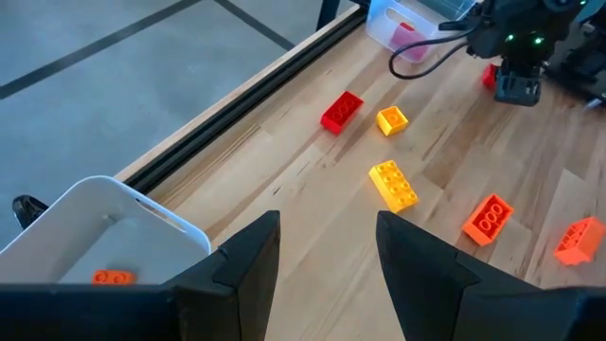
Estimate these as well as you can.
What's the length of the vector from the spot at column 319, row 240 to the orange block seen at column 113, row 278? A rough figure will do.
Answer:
214 mm
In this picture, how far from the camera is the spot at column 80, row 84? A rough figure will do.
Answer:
1380 mm
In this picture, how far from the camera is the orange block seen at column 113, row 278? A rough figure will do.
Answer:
294 mm
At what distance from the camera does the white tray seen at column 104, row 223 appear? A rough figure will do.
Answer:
318 mm
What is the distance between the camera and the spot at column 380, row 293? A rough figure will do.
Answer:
340 mm
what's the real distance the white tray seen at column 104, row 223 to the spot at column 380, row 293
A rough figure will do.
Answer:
305 mm
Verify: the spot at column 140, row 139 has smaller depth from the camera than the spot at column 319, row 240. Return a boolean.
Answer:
False
